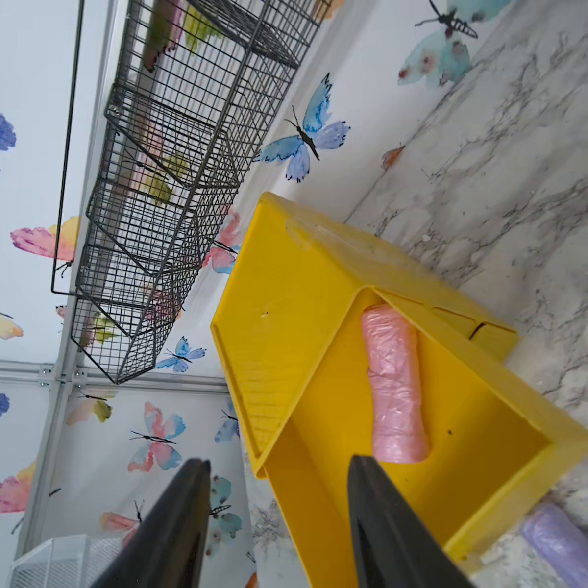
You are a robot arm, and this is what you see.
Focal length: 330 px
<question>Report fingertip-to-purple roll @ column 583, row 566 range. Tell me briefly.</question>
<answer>Around 31.0 cm, I'd say.</answer>
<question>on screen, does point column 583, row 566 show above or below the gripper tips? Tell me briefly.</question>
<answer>In the image, point column 583, row 566 is below the gripper tips.</answer>
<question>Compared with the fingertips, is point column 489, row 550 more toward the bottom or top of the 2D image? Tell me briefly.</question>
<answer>Point column 489, row 550 is nearer the bottom of the 2D image than the fingertips.</answer>
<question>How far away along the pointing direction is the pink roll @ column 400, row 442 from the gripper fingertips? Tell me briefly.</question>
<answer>Estimated 9.4 cm.</answer>
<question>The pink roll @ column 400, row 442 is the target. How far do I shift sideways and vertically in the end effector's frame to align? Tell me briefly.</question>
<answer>Move 8.6 cm to the right and 9.5 cm down.</answer>
